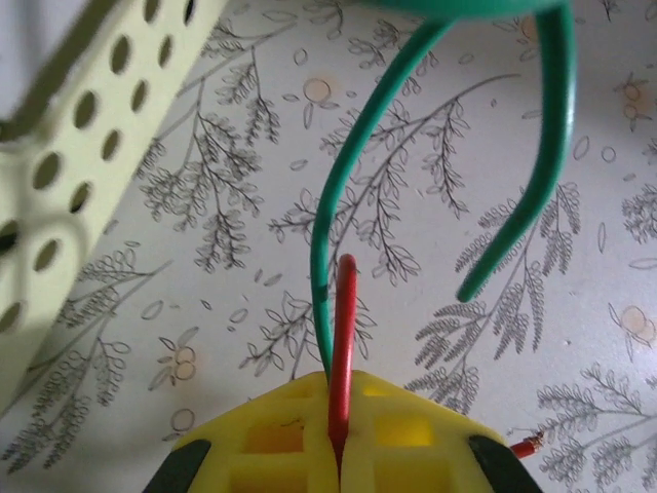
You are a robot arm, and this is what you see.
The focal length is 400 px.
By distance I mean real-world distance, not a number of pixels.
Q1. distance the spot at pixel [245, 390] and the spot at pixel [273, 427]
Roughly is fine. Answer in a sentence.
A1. A straight line from the spot at pixel [245, 390] to the spot at pixel [273, 427] would be 4 centimeters long.

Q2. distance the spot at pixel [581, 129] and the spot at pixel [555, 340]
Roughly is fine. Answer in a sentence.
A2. A straight line from the spot at pixel [581, 129] to the spot at pixel [555, 340] would be 8 centimeters long.

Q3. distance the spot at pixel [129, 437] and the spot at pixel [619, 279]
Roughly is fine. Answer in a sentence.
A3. A straight line from the spot at pixel [129, 437] to the spot at pixel [619, 279] would be 16 centimeters long.

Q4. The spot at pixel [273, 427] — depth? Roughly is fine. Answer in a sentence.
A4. The estimated depth of the spot at pixel [273, 427] from the camera is 7 centimeters.

